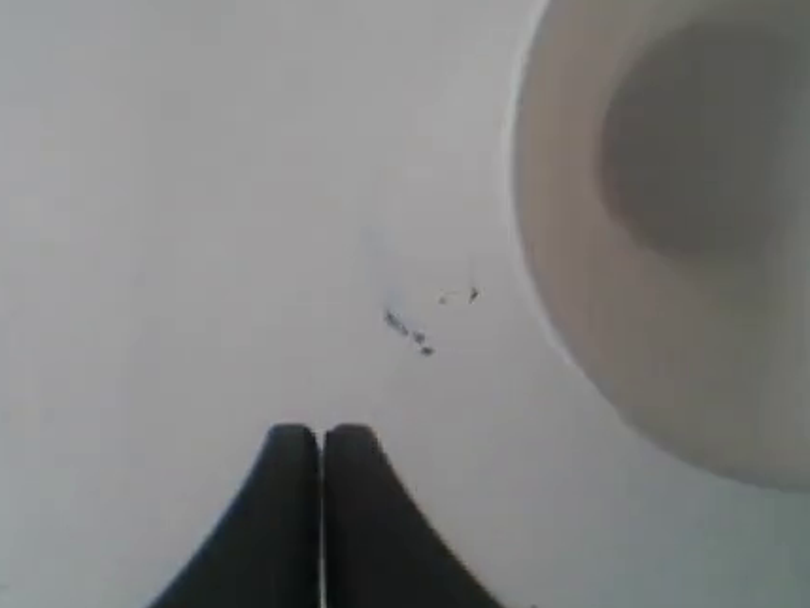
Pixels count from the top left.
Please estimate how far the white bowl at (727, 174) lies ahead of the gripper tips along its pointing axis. 0.10 metres
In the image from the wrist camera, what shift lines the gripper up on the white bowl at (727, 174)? 0.09 metres to the right, 0.01 metres up
